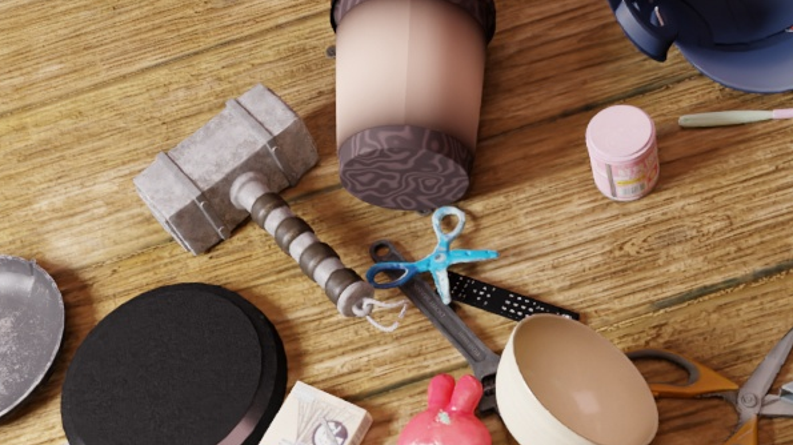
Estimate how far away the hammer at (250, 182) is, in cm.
121.8
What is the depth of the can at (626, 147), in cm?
120.1
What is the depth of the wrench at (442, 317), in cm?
117.5
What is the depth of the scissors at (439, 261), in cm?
120.5
